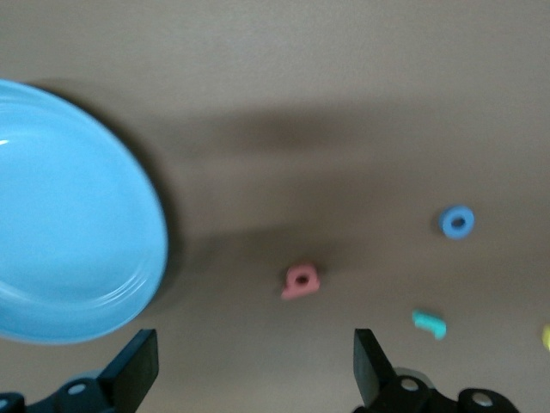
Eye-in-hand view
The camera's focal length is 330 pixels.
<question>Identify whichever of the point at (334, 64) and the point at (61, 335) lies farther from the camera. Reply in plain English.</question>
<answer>Of the point at (334, 64) and the point at (61, 335), the one with the larger depth is the point at (61, 335).</answer>
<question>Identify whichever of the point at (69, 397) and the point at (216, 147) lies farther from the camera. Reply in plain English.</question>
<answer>Of the point at (69, 397) and the point at (216, 147), the one with the larger depth is the point at (216, 147).</answer>
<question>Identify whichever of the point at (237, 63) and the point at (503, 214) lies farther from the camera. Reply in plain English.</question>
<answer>Of the point at (237, 63) and the point at (503, 214), the one with the larger depth is the point at (503, 214).</answer>
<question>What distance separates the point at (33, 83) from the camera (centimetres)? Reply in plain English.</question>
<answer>The point at (33, 83) lies at roughly 21.9 cm from the camera.</answer>
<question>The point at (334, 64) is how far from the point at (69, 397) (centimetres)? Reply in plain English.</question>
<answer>Going straight from the point at (69, 397) to the point at (334, 64) covers 21.9 cm.</answer>
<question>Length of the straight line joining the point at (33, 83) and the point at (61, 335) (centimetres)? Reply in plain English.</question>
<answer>The vector from the point at (33, 83) to the point at (61, 335) has a length of 19.2 cm.</answer>
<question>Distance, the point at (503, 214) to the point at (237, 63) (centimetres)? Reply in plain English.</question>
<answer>Straight-line distance, the point at (503, 214) to the point at (237, 63): 23.2 cm.</answer>
